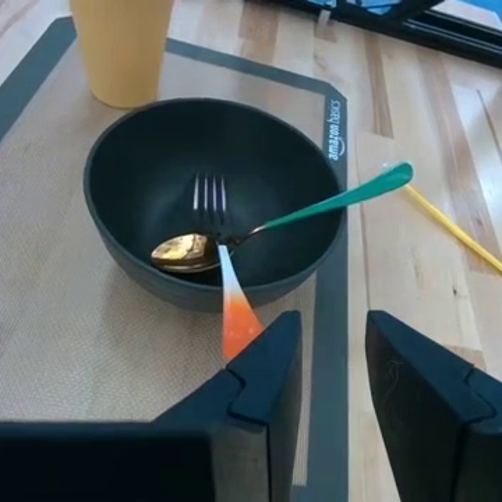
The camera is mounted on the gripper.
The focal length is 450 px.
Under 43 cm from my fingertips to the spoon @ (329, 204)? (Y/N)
Y
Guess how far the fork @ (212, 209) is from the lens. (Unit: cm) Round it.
32 cm
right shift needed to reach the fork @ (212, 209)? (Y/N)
N
